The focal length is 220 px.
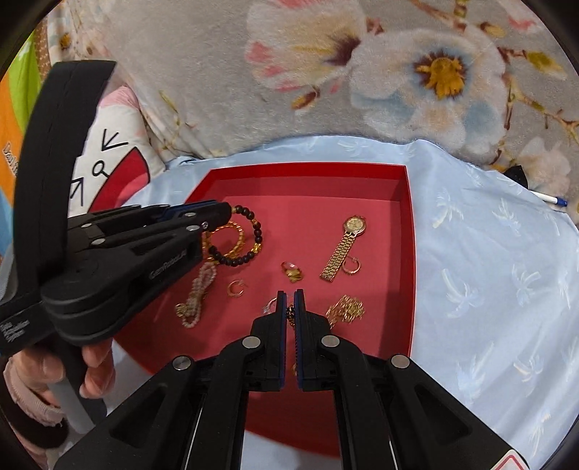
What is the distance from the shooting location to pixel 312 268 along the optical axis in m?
0.206

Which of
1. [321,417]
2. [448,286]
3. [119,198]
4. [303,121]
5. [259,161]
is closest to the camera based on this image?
[321,417]

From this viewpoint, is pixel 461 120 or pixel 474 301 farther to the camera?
pixel 461 120

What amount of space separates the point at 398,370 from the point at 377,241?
159 mm

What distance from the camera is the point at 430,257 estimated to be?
0.595 ft

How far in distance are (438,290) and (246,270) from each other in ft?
0.604

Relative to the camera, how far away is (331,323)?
16.9 centimetres

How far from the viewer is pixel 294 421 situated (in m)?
0.127

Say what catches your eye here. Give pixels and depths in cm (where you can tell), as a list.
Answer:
- hoop earring [351,266]
- pale blue cloth [489,271]
- black bead bracelet [241,237]
- floral blanket [217,72]: 27.0 cm
- tray [407,253]

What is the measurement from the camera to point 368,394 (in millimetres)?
51

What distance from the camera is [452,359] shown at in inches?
4.92

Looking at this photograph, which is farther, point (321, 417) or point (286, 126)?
point (286, 126)

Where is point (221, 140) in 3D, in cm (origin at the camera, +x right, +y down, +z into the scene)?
(-14.1, -21.0, 40.7)

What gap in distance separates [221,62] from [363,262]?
34.8 centimetres

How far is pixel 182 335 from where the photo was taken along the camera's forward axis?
19.1cm

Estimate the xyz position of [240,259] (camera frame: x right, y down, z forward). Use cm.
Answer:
(-5.2, 1.6, 22.7)

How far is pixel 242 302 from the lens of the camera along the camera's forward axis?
0.660ft

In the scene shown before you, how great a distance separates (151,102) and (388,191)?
515 millimetres
